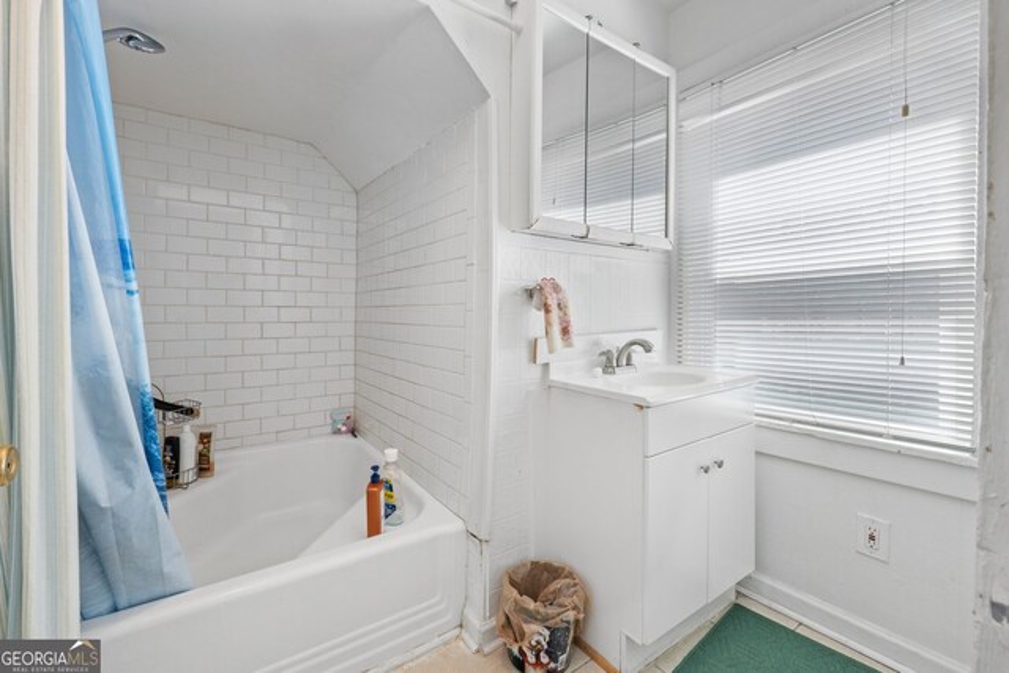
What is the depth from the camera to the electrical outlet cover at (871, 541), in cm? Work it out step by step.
Edges: (872, 516), (872, 558)
Real size across the line of sight ≈ 14.5 cm
Size in the image = 558 − 516 = 42 px
Focal length ≈ 450 px
Depth = focal length × real size / size in the image = 450 × 14.5 / 42 = 155.4 cm
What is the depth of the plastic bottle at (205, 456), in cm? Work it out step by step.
Edges: (205, 429), (206, 477)
Real size across the line of sight ≈ 22.2 cm
Size in the image = √((206 − 205)² + (477 − 429)²) = 48 px
Depth = focal length × real size / size in the image = 450 × 22.2 / 48 = 208.1 cm
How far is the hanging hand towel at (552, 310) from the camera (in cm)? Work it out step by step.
Edges: (548, 277), (562, 348)
Real size across the line of sight ≈ 25.2 cm
Size in the image = √((562 − 548)² + (348 − 277)²) = 72 px
Depth = focal length × real size / size in the image = 450 × 25.2 / 72 = 157.5 cm
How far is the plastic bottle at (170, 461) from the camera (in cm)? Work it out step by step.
Edges: (171, 435), (171, 488)
Real size across the line of sight ≈ 22.8 cm
Size in the image = 488 − 435 = 53 px
Depth = focal length × real size / size in the image = 450 × 22.8 / 53 = 193.6 cm
